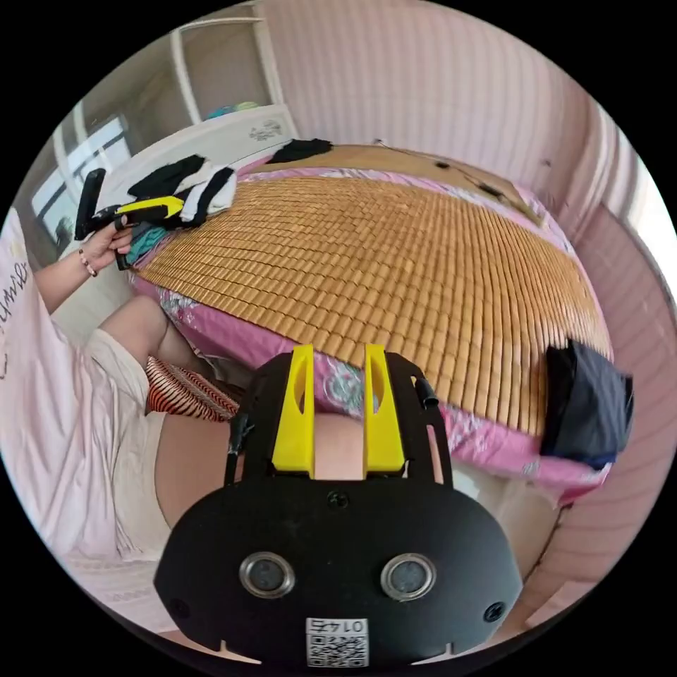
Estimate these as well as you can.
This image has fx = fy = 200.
> How far does the surface at (x=355, y=395) lie from the point of view of this shot?
A. 174 mm
B. 319 mm
B
> Where along the depth axis is the surface at (x=170, y=315), counting from the camera?
A. 890 mm
B. 524 mm
C. 1513 mm
B
> What margin of depth does the surface at (x=412, y=336) have over the surface at (x=376, y=458)?
A. 174 mm
B. 282 mm
B
> how far away is the surface at (x=344, y=359) from the camera in this shot
A. 537 mm
B. 334 mm
B
> Checking: how far is the surface at (x=198, y=203) from my camera right now?
A. 582 mm
B. 317 mm
A
> I'd like the distance from the camera to the surface at (x=256, y=357).
A. 878 mm
B. 254 mm
C. 581 mm
D. 384 mm
D
> Distance from the surface at (x=170, y=315) to the surface at (x=412, y=336)?
A. 1465 mm
B. 503 mm
C. 1025 mm
D. 718 mm
D
